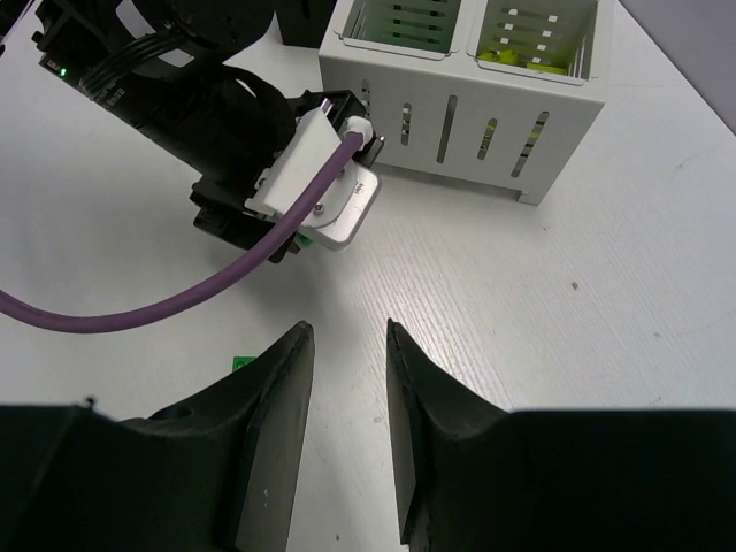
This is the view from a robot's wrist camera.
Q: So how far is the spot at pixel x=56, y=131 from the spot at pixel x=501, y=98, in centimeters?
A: around 42.3 centimeters
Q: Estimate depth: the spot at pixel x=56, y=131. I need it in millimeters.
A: around 441 millimeters
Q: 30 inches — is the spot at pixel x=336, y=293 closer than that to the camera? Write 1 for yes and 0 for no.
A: 1
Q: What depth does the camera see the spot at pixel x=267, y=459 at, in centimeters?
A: around 8.5 centimeters
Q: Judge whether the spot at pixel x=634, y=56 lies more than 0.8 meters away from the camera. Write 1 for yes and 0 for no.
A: 0
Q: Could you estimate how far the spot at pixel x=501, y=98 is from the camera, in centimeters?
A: around 29.6 centimeters
